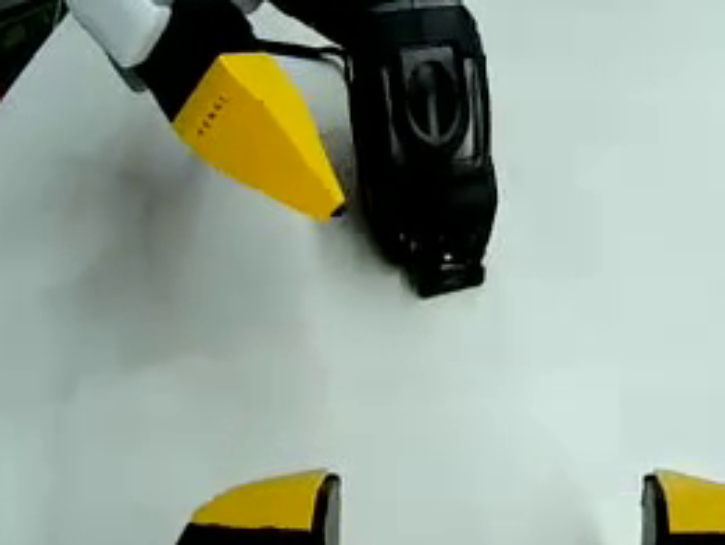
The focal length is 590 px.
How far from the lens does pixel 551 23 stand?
0.348 meters

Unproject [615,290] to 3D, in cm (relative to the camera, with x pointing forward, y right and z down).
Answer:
(19.3, 8.8, 0.8)

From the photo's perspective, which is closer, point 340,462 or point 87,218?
point 340,462

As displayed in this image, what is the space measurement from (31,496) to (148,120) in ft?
0.696

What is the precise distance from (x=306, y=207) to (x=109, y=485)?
0.357 feet

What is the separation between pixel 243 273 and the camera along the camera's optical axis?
219 mm

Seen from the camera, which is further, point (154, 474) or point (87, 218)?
point (87, 218)

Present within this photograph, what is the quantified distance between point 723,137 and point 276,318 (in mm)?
227

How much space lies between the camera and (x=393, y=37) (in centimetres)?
17.9

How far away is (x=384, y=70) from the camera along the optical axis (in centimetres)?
18.2

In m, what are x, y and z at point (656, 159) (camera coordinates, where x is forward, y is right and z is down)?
(0.240, 0.133, -0.050)

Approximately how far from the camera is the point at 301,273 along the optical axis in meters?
0.216

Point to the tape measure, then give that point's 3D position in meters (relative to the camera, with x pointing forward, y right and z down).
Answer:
(426, 132), at (0.184, 0.020, -0.045)

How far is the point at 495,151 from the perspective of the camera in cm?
25.5

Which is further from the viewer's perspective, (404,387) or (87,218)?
(87,218)

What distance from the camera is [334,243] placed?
22.6cm

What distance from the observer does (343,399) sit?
0.588ft

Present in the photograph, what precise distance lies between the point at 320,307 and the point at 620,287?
0.347ft
